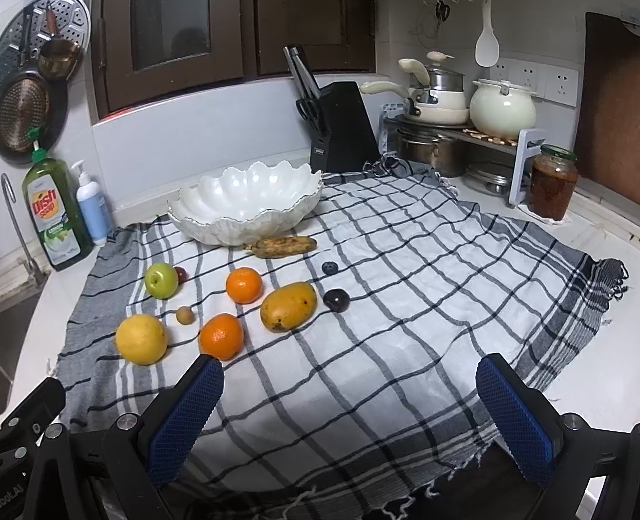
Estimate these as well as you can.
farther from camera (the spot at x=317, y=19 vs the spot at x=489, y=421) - The spot at x=317, y=19
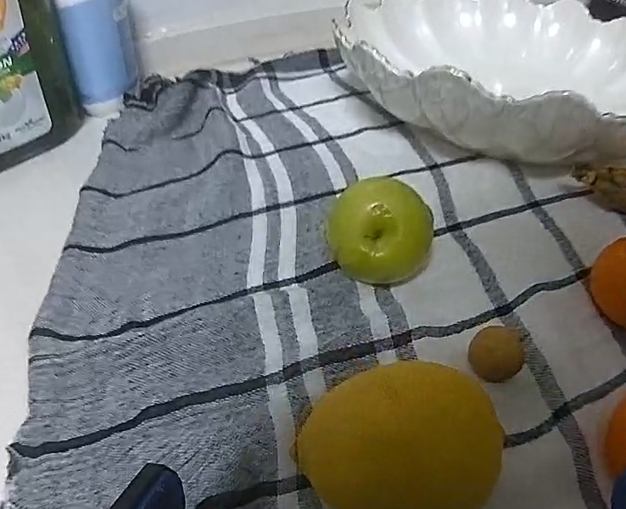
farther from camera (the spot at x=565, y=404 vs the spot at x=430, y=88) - The spot at x=430, y=88
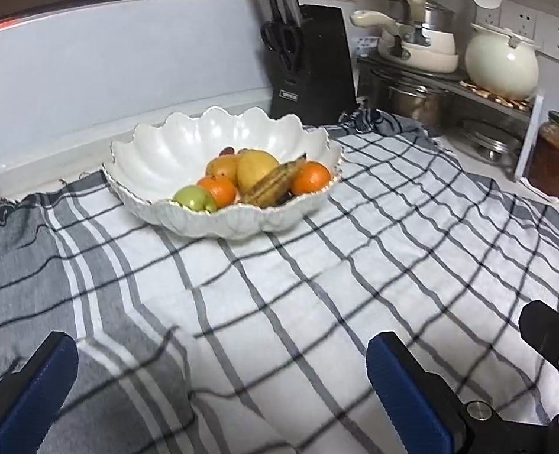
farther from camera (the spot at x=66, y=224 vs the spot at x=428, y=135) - The spot at x=428, y=135
